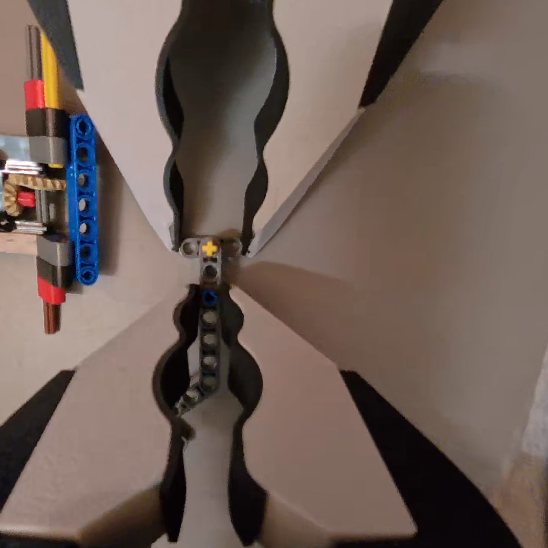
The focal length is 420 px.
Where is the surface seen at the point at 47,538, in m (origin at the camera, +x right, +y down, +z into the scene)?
(-0.034, 0.039, 0.053)

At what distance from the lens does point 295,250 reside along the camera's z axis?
16.9 centimetres

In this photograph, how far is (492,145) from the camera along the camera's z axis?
175mm

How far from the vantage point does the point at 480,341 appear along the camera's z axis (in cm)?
18.1

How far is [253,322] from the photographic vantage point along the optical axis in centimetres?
11.3

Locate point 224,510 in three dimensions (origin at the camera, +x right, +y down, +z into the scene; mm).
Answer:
(-23, 107, 175)

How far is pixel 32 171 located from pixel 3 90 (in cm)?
3.6

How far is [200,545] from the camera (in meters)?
0.174

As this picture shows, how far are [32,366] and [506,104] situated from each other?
0.667 ft

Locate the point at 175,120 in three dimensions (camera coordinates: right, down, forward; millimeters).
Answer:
(-28, -41, 121)

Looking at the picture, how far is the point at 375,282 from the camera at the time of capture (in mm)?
174

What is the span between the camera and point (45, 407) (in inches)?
3.01

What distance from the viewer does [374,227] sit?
0.172 m

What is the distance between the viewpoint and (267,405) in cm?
8.5
